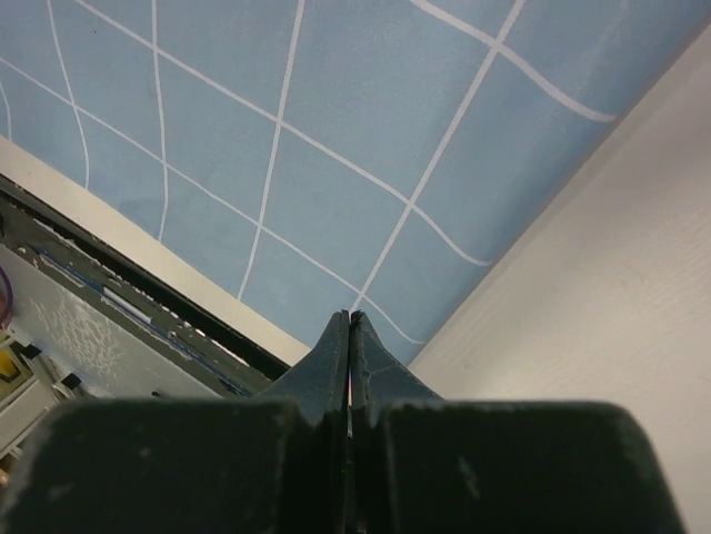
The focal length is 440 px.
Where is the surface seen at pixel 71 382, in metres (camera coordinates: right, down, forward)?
(-0.564, 0.225, 0.853)

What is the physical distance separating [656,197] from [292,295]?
224 millimetres

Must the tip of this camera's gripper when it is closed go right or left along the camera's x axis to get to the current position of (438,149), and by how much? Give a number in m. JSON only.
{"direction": "right", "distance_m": 0.039}

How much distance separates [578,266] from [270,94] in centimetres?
17.1

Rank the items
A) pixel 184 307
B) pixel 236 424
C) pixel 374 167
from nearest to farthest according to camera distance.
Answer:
pixel 236 424 < pixel 374 167 < pixel 184 307

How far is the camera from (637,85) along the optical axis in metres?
0.145

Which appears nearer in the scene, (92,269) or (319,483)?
(319,483)

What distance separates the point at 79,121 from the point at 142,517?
14.32 inches

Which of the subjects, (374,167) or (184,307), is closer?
(374,167)

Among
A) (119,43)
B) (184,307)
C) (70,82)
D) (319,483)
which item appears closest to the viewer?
(319,483)

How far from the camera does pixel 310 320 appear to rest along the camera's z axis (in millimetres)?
324

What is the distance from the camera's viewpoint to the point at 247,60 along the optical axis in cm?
21.3

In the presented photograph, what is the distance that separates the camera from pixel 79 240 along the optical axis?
462 millimetres

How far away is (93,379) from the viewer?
0.800 metres

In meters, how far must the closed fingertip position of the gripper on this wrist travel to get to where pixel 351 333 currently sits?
0.030

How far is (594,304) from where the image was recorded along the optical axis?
0.207 meters

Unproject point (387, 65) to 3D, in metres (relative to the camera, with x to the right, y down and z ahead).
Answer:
(0.013, -0.085, 0.181)

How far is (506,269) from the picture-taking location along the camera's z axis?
0.219 metres

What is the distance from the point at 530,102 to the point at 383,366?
12.4 centimetres

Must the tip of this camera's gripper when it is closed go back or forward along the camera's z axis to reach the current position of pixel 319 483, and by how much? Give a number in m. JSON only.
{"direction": "back", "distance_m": 0.092}

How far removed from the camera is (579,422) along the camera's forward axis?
0.109ft

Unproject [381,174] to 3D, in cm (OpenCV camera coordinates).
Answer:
(1.3, -4.7, 21.6)

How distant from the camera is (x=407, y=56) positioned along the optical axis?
6.87 inches

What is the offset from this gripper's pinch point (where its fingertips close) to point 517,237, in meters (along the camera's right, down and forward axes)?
(0.077, -0.031, 0.053)

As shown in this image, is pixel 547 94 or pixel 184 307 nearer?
pixel 547 94

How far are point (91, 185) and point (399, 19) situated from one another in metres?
0.308

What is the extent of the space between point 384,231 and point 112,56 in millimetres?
195
